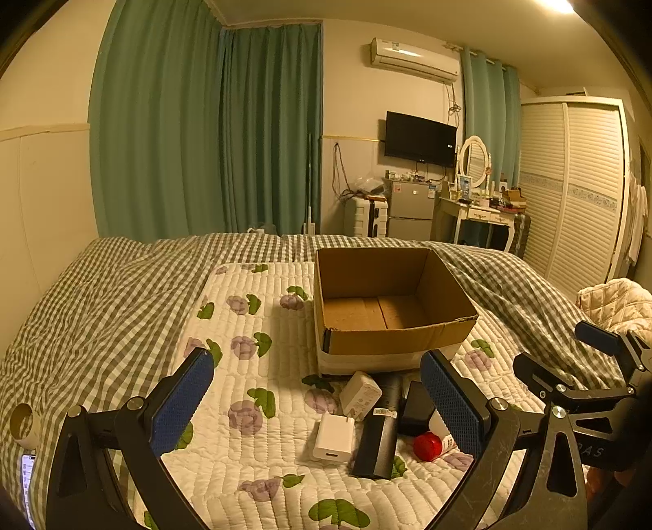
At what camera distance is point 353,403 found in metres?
0.26

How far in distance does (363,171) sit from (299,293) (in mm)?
1951

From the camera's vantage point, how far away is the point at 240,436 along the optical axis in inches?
9.16

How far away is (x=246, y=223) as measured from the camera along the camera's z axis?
231.0 cm

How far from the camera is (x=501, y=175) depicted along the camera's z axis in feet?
6.45

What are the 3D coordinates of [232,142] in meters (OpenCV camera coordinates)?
(-0.774, -1.264, 1.976)

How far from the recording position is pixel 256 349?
0.36 m

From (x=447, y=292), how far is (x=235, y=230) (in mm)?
2224

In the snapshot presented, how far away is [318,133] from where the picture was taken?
6.474 ft

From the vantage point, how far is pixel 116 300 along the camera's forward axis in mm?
340

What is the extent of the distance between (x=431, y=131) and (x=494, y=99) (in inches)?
39.57

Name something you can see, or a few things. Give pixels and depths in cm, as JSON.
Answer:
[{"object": "black case", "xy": [416, 410], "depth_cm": 24.8}, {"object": "long black bar", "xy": [377, 440], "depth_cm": 22.5}]

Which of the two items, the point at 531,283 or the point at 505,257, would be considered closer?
the point at 531,283

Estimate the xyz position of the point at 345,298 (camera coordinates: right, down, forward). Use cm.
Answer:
(5.6, 3.6, 47.7)

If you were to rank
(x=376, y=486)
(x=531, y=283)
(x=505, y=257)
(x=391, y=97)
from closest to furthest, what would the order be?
1. (x=376, y=486)
2. (x=531, y=283)
3. (x=505, y=257)
4. (x=391, y=97)

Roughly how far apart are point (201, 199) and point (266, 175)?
69.2 centimetres

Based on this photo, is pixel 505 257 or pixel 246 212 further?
pixel 246 212

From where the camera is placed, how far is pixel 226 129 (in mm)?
1877
